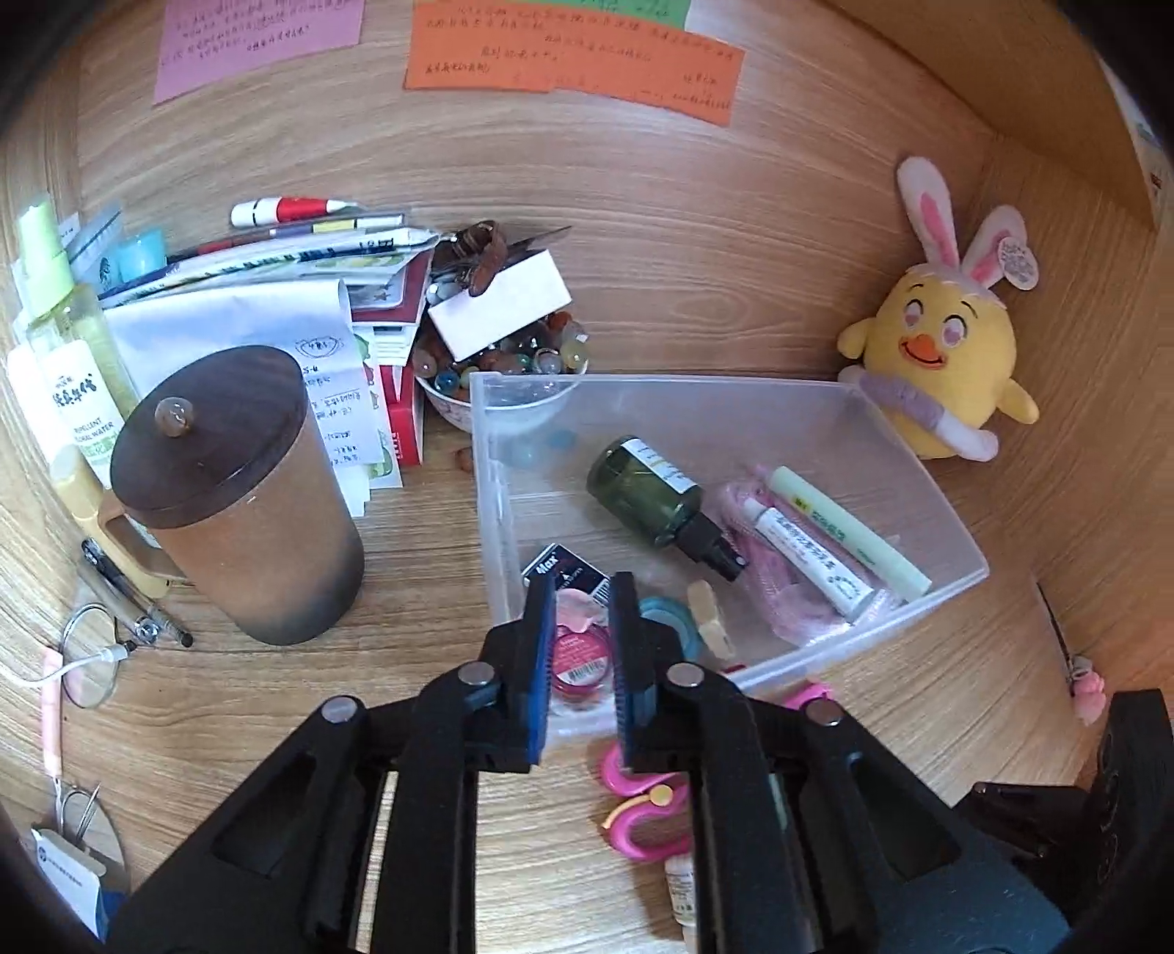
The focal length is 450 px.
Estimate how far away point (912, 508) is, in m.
0.228
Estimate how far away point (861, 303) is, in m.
0.369
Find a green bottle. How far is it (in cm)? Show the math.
Pixel: (633, 481)
Edges: (600, 456), (741, 569)
Apparent size = √((741 - 600)² + (569 - 456)²) = 181 px
True size ≈ 9.3 cm
Distance = focal length · true size / apparent size = 450 · 9.3 / 181 = 23.1 cm
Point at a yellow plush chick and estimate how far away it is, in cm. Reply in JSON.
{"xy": [939, 343], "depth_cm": 27.7}
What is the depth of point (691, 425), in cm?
26.5
